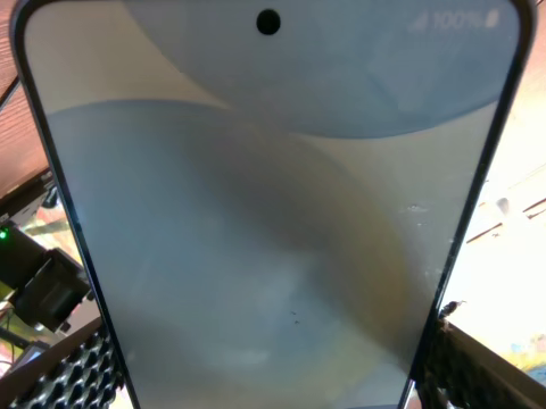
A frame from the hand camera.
Q1. What's the depth of pixel (100, 24) in this frame? No need to be exact.
A1. Approximately 5 cm.

Q2. Pixel (539, 253) or pixel (193, 362): which one is nearer the camera?
A2. The closer one is pixel (193, 362).

Q3. From where this photo was taken, how far away is pixel (226, 340)? No need to be exact.
A3. Maybe 9 cm.

Q4. What distance separates pixel (416, 349) from the camera? No need to be exact.
A4. Roughly 9 cm from the viewpoint.

Q5. Compute the norm of the vector from pixel (193, 362) to pixel (539, 253). No need to be exact.
A5. roughly 111 cm

Q6. Distance of pixel (418, 374) from the lens? No need to be exact.
A6. It's 9 cm away.

Q7. what is distance of pixel (418, 319) to the camera
No need to be exact.
A7. The camera is 8 cm from pixel (418, 319).

